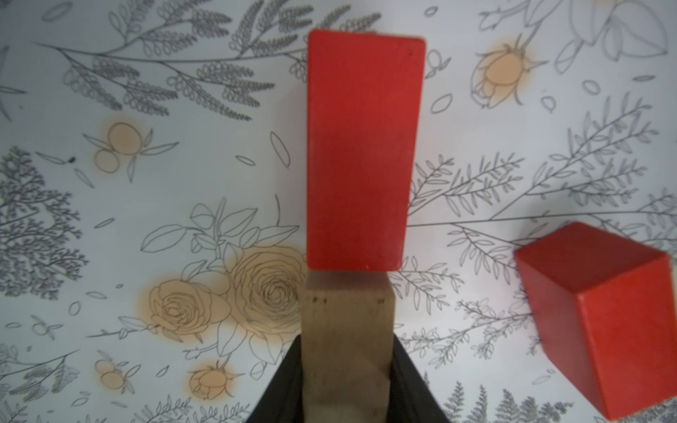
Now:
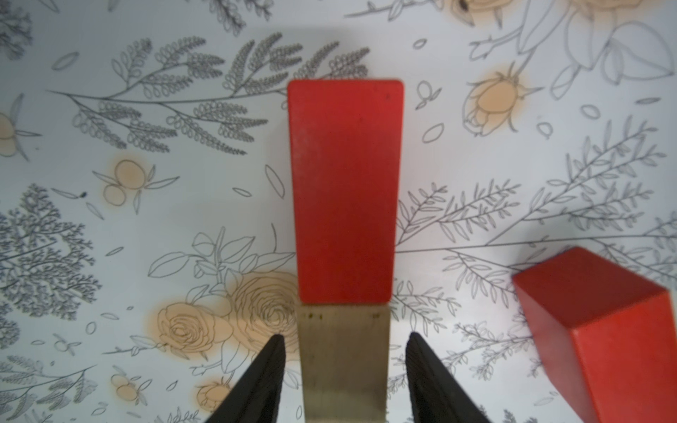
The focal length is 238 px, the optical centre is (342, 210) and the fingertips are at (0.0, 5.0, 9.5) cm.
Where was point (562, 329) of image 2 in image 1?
[567, 296]
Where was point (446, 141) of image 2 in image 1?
[454, 112]
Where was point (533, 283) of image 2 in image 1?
[535, 257]
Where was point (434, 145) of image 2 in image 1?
[442, 116]
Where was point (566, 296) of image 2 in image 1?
[569, 266]
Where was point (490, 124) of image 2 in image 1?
[497, 97]
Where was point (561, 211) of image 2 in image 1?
[562, 186]
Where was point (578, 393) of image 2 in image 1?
[579, 363]
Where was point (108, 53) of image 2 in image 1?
[105, 5]
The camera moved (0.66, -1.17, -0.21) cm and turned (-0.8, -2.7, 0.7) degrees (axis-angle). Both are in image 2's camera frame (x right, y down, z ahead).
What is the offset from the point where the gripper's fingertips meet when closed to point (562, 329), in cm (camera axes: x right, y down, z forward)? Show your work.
Same point in image 1: (567, 296)
Lens distortion: small
With the camera's turn undone = (567, 296) rotated by (0.8, 2.7, -0.7) degrees = (589, 293)
Disparity in y = 293 - 329 = -36 px
Pixels from centre = 293 - 210 = 83 px
Depth = (focal length * move down - pixels from centre * move ahead) / disparity = (238 * (-1.17) - 83 * (-0.21)) / (-36) = (-278.46 - (-17.43)) / (-36) = -261.03 / (-36) = 7.3 cm
Right of the camera ~ 6.7 cm
Down from the camera ~ 3.4 cm
From the fingertips = (right, down, depth) - fingertips = (6.7, 3.4, 7.3) - (0.0, 5.0, 9.5) = (6.7, -1.6, -2.2) cm
Is that point where the fingertips would close? no
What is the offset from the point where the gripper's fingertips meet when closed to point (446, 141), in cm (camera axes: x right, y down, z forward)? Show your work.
Same point in image 1: (454, 112)
Lens distortion: small
With the camera's turn undone = (454, 112) rotated by (0.8, 2.7, -0.7) degrees = (467, 104)
Disparity in y = 104 - 141 = -37 px
Pixels from centre = 104 - 210 = -106 px
Depth = (focal length * move down - pixels from centre * move ahead) / disparity = (238 * (-1.17) - (-106) * (-0.21)) / (-37) = (-278.46 - 22.26) / (-37) = -300.72 / (-37) = 8.1 cm
Right of the camera ~ 3.6 cm
Down from the camera ~ -2.2 cm
From the fingertips = (right, down, depth) - fingertips = (3.6, -2.2, 8.1) - (0.0, 5.0, 9.5) = (3.6, -7.2, -1.4) cm
Is that point where the fingertips would close? no
